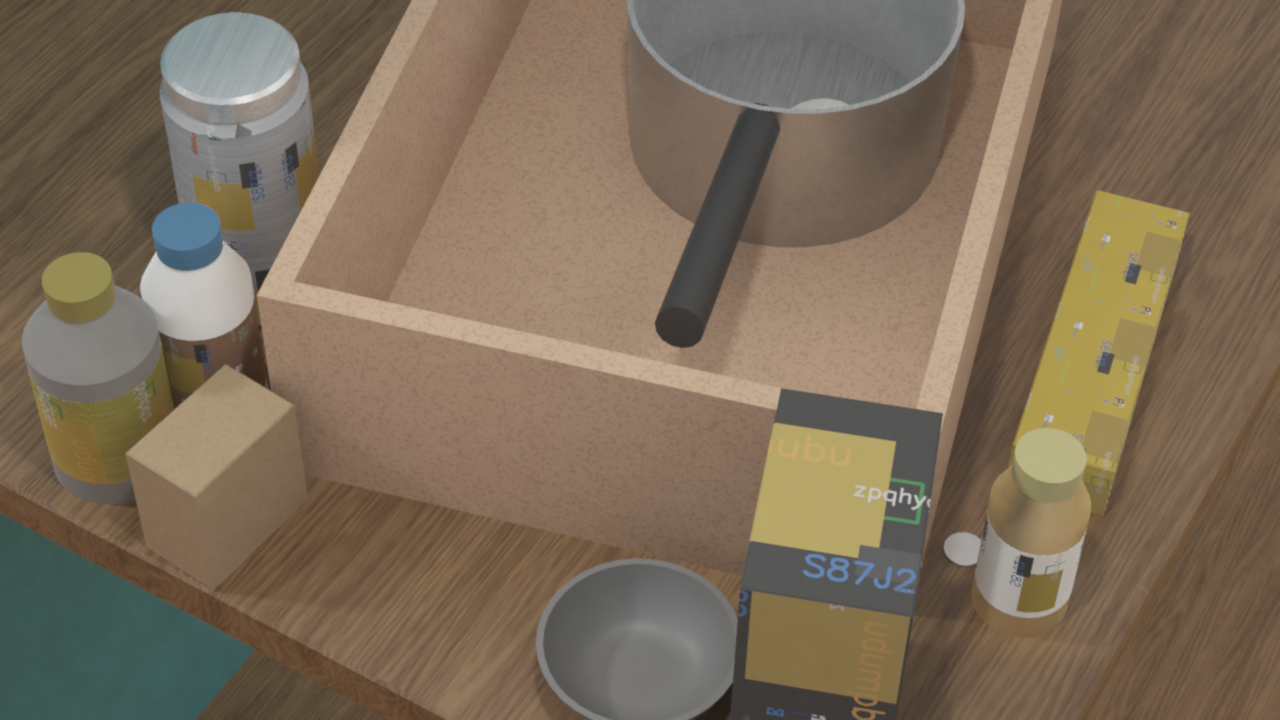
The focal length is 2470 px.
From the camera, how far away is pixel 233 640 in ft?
6.63

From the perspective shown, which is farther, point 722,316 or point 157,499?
point 722,316

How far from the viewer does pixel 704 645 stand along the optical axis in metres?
1.08

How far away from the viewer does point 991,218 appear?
1106 millimetres

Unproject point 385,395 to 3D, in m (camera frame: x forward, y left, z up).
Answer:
(1.096, 0.113, -0.016)

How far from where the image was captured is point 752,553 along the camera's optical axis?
928 millimetres

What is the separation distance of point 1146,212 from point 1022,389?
116 millimetres

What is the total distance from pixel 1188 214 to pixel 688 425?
0.33 m

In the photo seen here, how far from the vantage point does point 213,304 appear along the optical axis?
43.62 inches

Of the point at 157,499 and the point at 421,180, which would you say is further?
the point at 421,180

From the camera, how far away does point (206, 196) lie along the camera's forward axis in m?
1.15

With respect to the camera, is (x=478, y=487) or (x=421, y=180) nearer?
(x=478, y=487)

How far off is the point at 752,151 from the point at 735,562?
0.19 m

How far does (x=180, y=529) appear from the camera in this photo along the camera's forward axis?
3.580 feet

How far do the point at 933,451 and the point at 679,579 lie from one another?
0.17 metres

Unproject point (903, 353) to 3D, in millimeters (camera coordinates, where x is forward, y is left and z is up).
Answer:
(1209, -129, 3)

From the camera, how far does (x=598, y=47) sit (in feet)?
4.44
